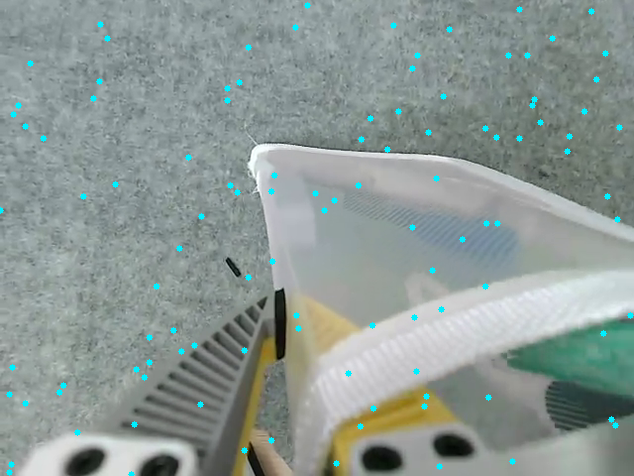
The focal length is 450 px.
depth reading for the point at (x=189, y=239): 26.2 cm
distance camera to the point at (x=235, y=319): 11.5 cm
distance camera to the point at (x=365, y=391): 8.5 cm
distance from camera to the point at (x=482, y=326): 9.2 cm
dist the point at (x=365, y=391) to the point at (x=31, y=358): 23.6 cm
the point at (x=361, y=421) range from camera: 8.1 cm
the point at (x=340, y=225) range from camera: 24.3 cm
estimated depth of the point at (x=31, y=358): 25.1 cm
